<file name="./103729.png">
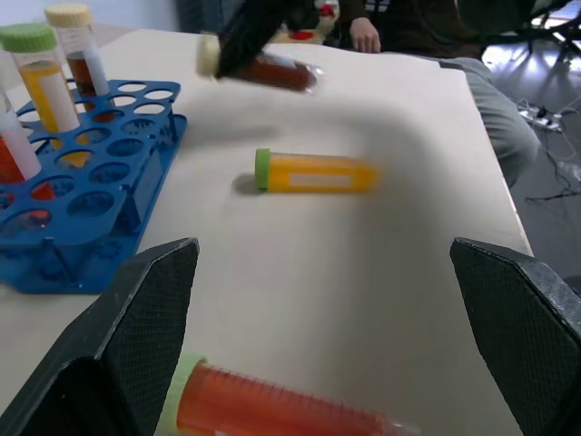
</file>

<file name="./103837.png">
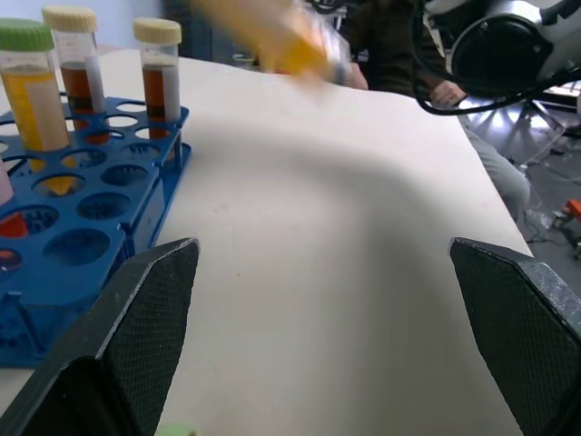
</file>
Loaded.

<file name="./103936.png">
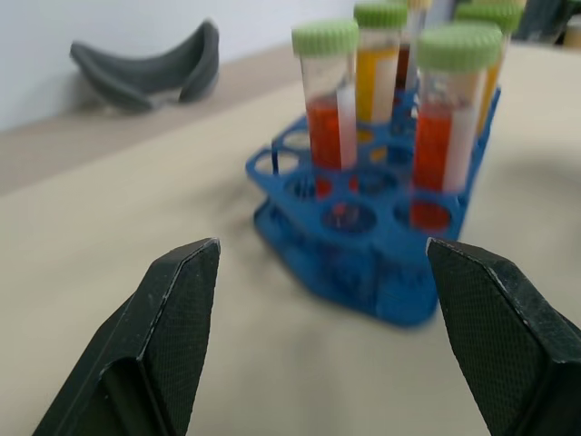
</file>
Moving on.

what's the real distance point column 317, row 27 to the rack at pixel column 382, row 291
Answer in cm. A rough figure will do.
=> approximately 14 cm
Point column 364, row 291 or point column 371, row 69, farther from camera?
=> point column 371, row 69
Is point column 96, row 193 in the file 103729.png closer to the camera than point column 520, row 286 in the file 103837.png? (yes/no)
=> no
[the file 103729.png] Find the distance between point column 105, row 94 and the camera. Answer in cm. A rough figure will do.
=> approximately 29 cm
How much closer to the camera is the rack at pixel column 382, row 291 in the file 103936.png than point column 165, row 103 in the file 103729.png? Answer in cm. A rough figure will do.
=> 10 cm
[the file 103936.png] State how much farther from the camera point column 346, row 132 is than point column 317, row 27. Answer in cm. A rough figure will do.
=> approximately 3 cm
